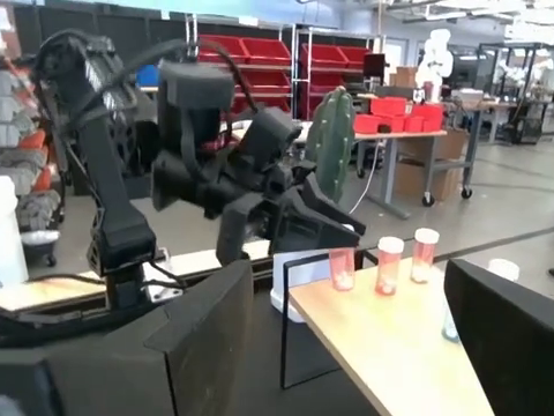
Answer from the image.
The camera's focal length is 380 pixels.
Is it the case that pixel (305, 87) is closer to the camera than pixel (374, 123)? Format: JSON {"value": false}
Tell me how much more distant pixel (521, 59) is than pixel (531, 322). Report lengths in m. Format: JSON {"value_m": 4.79}
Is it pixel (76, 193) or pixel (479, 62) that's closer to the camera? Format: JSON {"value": "pixel (76, 193)"}
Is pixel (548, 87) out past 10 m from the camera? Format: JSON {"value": false}
